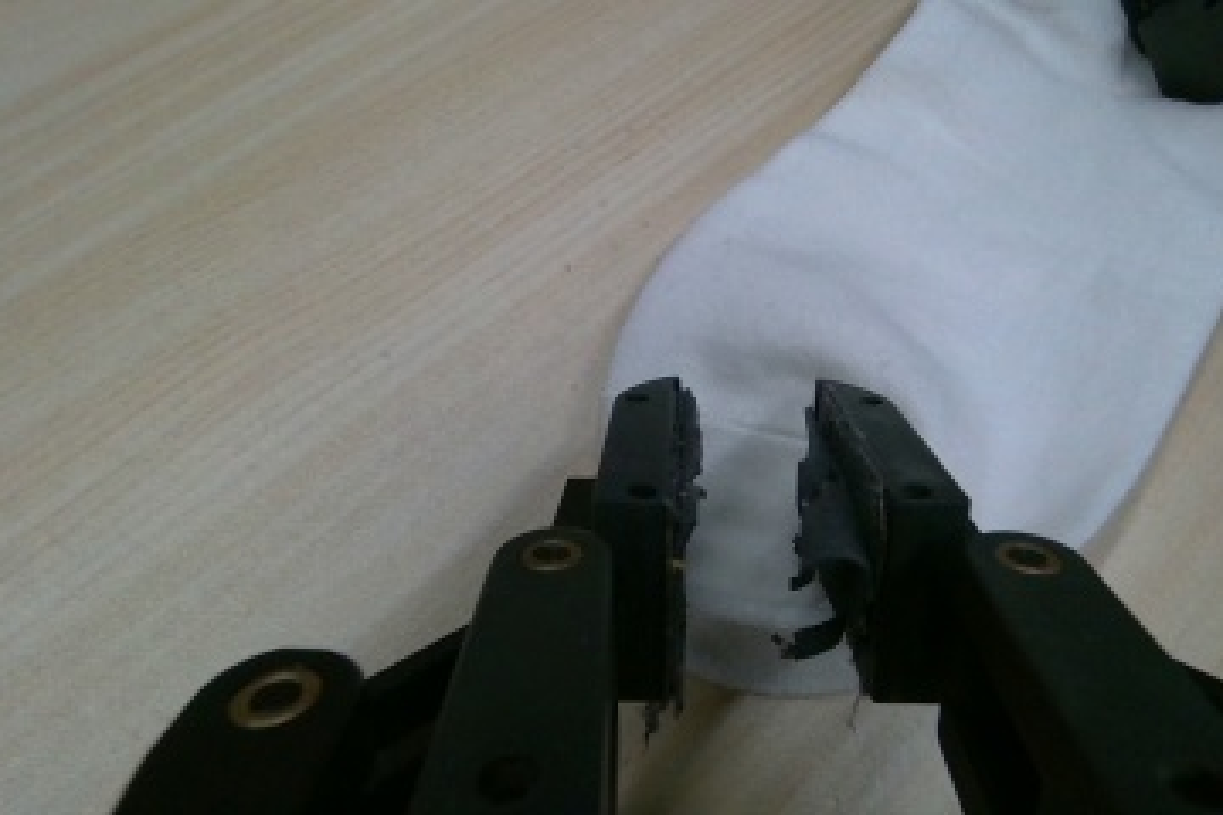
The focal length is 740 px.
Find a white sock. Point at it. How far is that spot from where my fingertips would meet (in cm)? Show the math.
Where the fingertips would meet: at (749, 456), depth ≈ 11.4 cm
White sock: at (980, 252), depth ≈ 13.3 cm
Forward = object depth − fingertip depth = 13.3 − 11.4 = 1.9 cm
Right of the fingertips ≈ 4.4 cm
Down from the fingertips ≈ -3.6 cm
Total distance = √(forward² + right² + down²) = √(1.9² + 4.4² + (-3.6)²) = 6.0 cm
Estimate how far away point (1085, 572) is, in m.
0.068
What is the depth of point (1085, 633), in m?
0.060
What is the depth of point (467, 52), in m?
0.151
